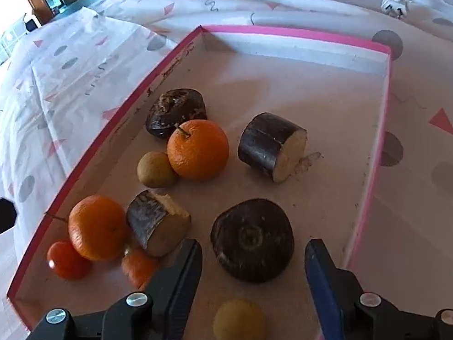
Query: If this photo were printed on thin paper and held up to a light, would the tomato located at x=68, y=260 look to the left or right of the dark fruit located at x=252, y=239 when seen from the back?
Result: right
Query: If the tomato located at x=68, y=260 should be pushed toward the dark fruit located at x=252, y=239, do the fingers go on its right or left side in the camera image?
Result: left
